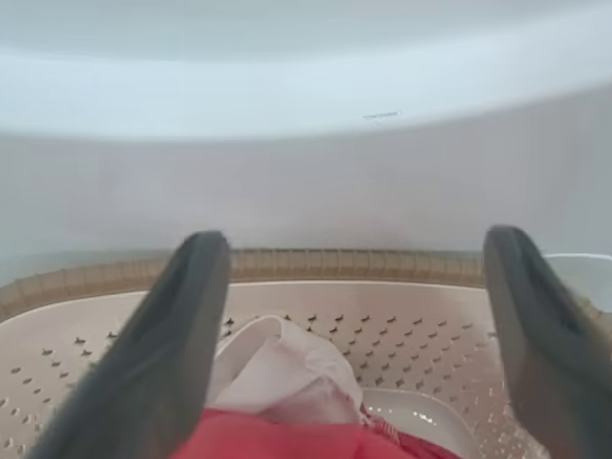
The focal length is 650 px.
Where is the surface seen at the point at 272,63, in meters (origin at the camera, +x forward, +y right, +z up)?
(0.187, -0.009, 0.048)

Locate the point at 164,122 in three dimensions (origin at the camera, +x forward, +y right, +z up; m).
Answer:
(0.197, -0.042, 0.032)

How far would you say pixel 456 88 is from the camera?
18.3cm

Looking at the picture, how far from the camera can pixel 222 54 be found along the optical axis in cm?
18.5

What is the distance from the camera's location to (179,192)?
0.23 metres

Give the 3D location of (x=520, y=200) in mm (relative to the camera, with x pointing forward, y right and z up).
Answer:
(235, 80, 10)

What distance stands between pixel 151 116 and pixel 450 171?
0.10m

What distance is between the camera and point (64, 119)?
0.20m

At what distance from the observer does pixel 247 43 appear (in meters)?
0.18

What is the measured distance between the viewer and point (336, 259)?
0.898 feet

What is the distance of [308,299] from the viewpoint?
28.1 cm

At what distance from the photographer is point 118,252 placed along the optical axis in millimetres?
278

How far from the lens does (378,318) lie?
0.30 meters
